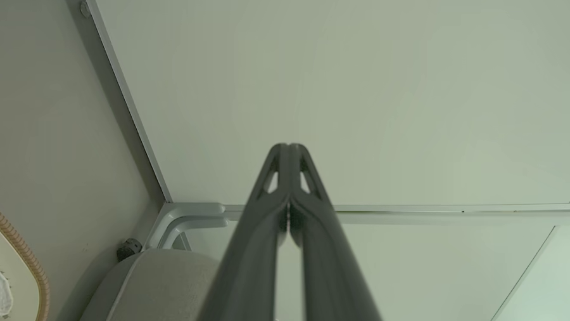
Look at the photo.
Question: What's the camera's distance to the spot at (138, 317)?
A: 371 millimeters B: 622 millimeters
Answer: B

Question: Give me the direct distance from the spot at (439, 283) to the spot at (330, 89).
A: 443 millimeters B: 851 millimeters
Answer: B

Question: Give me the depth of the spot at (405, 155).
A: 3225 millimeters B: 788 millimeters C: 1594 millimeters
Answer: B

Question: From the camera's viewpoint, is the spot at (421, 82) closer in than the spot at (439, 283)?
A: No B: Yes
Answer: B

Question: Taking depth into account, what's the distance between the spot at (206, 100) and the spot at (138, 317)?
A: 479 millimeters B: 267 millimeters C: 149 millimeters D: 83 millimeters
Answer: A

Question: What's the depth to the spot at (552, 67)?
A: 329 millimeters B: 177 millimeters C: 610 millimeters
Answer: C

